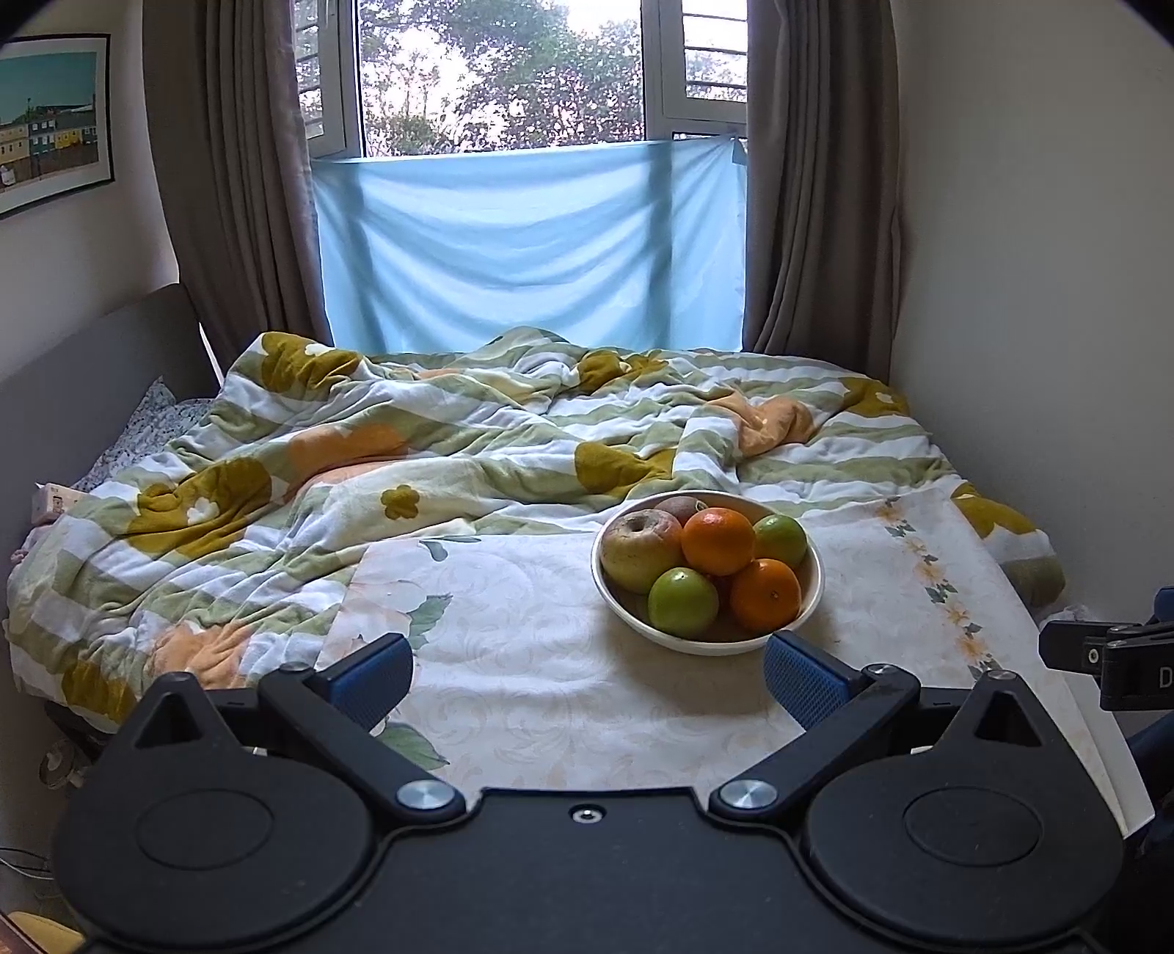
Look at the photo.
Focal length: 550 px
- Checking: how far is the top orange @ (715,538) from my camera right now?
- 40.0 cm
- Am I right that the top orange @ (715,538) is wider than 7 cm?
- No
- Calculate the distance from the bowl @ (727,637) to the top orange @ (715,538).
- 7.7 cm
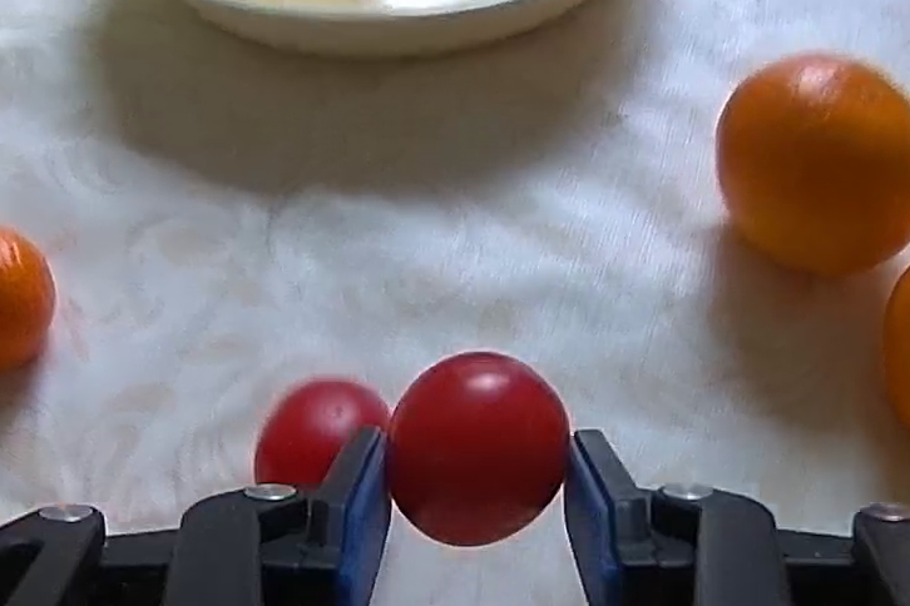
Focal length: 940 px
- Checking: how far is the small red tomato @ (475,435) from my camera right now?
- 12.8 cm
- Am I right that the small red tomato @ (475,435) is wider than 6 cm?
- No
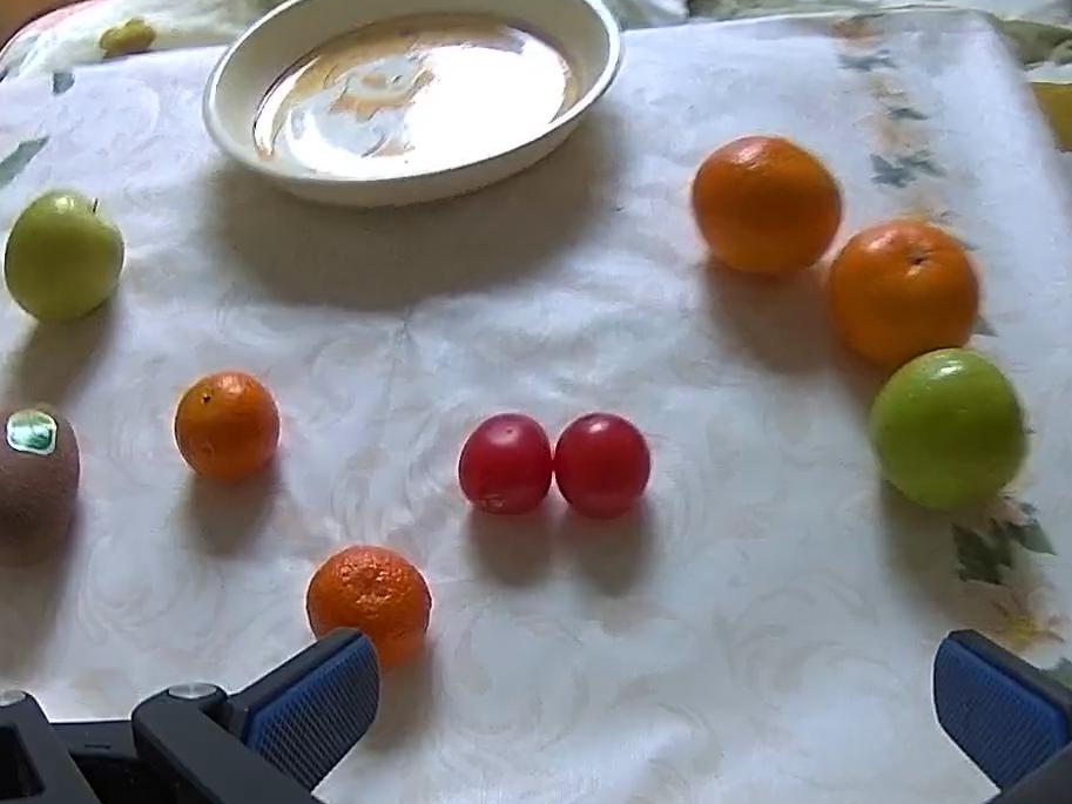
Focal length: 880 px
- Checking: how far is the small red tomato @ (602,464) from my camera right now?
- 26.2 cm
